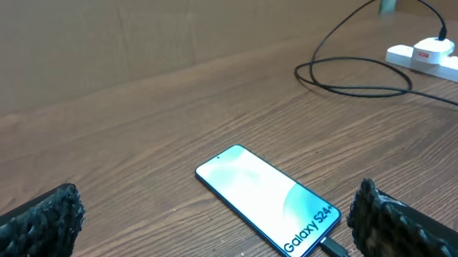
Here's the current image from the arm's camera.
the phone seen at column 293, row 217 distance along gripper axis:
129 mm
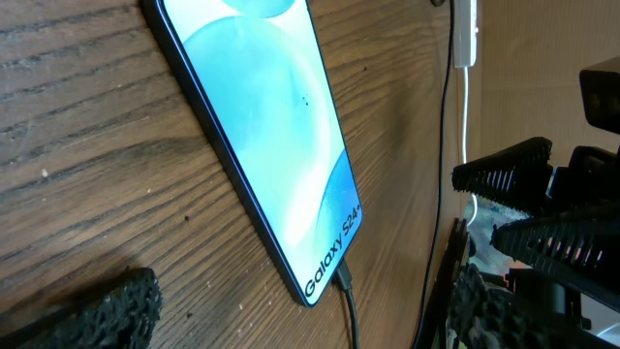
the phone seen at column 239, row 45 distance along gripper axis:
48 mm
